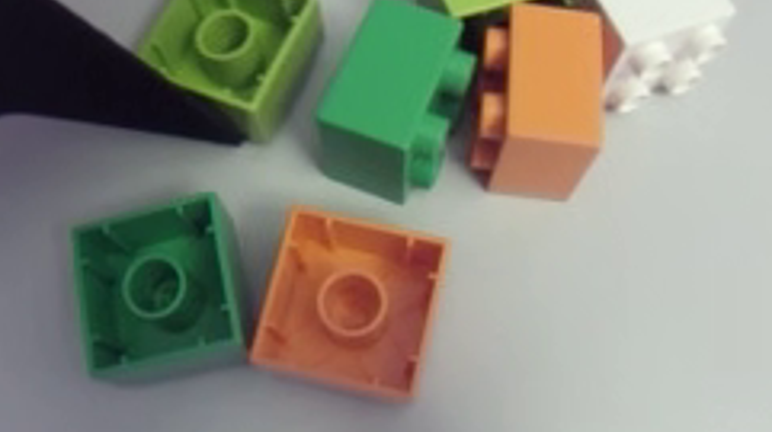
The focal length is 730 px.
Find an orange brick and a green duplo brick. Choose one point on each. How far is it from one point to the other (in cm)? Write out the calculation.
Orange brick: at (347, 315), depth ≈ 14.4 cm
Green duplo brick: at (389, 107), depth ≈ 13.5 cm
Gap in the image plane ≈ 4.0 cm
Depth gap = 14.4 - 13.5 = 0.9 cm
Total distance = sqrt(gap in the image plane^2 + depth gap^2) = sqrt(4.0^2 + 0.9^2) = 4.1 cm
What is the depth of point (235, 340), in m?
0.137
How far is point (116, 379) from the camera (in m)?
0.147
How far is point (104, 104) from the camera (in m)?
0.118
